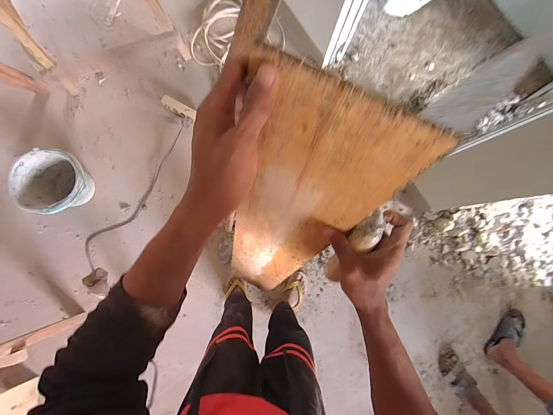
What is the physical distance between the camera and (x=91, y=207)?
1.229 meters

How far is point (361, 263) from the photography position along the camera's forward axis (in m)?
0.283

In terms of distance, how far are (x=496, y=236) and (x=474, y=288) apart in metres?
0.287

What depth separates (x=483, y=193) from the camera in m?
1.064

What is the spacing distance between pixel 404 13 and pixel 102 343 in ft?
6.489

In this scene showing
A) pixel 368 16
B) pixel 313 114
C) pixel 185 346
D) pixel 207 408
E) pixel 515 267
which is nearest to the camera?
pixel 313 114

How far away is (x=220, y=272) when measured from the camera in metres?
1.199

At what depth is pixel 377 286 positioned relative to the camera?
283 millimetres

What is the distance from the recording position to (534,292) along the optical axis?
127.4 centimetres

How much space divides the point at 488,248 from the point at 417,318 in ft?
1.661

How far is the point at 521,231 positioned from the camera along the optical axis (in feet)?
4.167

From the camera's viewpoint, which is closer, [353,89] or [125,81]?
[353,89]

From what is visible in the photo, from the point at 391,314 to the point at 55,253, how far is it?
1677 mm

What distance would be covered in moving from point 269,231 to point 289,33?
135.2cm

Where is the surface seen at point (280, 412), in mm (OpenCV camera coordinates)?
(7, 391, 470)

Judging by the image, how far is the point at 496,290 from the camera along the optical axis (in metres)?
1.270

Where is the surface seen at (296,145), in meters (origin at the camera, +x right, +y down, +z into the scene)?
(0.017, -0.054, 0.215)

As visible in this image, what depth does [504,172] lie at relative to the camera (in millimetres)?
957

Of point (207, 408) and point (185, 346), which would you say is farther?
point (185, 346)

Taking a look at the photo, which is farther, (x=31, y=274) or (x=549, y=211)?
(x=549, y=211)

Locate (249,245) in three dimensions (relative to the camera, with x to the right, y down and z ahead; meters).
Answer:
(-0.056, 0.078, 0.509)

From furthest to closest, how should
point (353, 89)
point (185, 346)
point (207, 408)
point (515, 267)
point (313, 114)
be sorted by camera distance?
point (515, 267) > point (185, 346) > point (207, 408) > point (313, 114) > point (353, 89)

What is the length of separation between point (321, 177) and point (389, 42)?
161.0 cm
